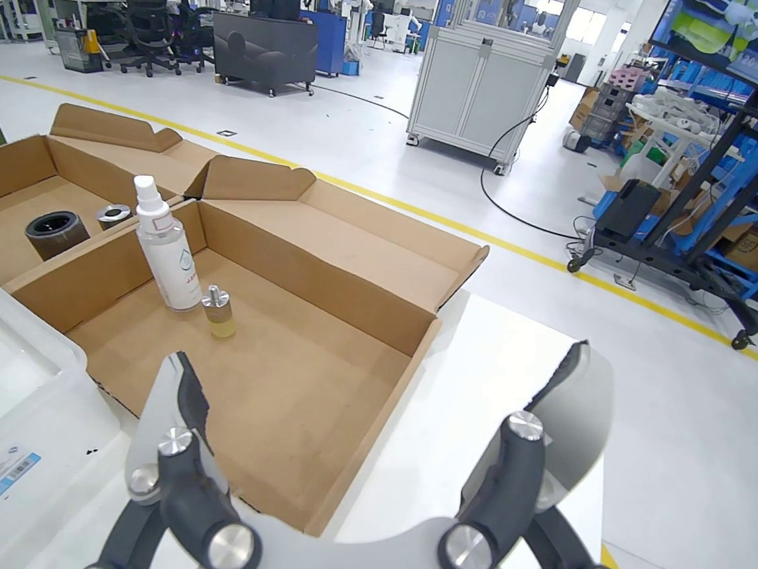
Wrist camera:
Question: What horizontal direction, left or right, takes the bottle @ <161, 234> to the cardboard box @ <338, 285> in this picture?
1: right
2: left
Answer: 1

Question: in the frame, does the cardboard box @ <338, 285> sit left or right of the metal cylinder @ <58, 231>?
1: left
2: right
Answer: 2

Question: Fingers open to 0.021 m. Is the bottle too wide for them?
1: Yes
2: No
Answer: 1

